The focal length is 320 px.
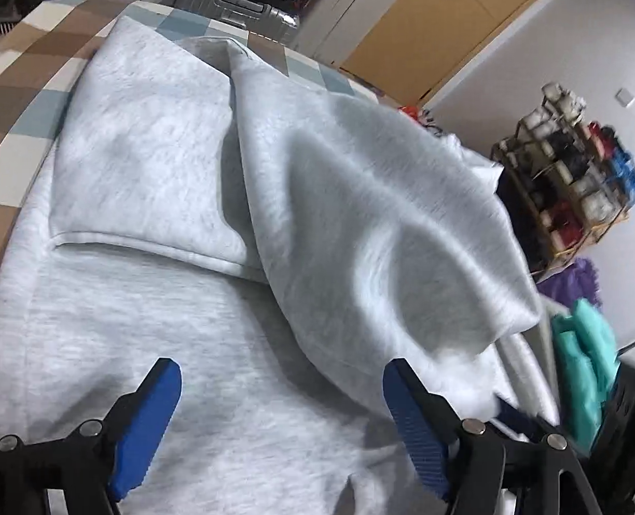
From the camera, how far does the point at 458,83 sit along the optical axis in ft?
5.855

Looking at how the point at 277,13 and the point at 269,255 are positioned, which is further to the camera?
the point at 277,13

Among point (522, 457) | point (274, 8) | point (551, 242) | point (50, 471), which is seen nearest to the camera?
point (50, 471)

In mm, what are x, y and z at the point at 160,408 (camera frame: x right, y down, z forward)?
(-46, 45, 79)

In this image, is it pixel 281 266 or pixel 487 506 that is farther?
pixel 281 266

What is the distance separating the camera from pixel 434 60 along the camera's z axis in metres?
1.650

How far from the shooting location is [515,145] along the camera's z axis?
4.162 feet

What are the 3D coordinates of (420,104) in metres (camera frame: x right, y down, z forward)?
(0.733, -1.062, 1.961)

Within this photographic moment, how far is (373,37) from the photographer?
1.500 meters

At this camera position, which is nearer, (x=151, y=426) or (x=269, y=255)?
(x=151, y=426)

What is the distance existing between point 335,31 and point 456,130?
1115 millimetres

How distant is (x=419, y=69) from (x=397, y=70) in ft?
0.494

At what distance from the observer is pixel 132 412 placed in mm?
67

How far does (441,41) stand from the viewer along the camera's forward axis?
1515mm

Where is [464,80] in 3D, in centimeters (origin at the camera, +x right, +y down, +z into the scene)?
(102.0, -120.8, 175.5)

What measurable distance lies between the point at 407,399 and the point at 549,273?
1.436 metres

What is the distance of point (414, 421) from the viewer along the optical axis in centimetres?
8.1

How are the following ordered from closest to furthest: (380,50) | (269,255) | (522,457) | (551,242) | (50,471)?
(50,471) → (522,457) → (269,255) → (551,242) → (380,50)

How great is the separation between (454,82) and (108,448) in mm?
2340

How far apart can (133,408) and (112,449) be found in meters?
0.016

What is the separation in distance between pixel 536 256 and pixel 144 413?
1493 mm

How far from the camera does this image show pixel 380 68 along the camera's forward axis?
1.705 m

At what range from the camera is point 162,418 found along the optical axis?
0.259 ft
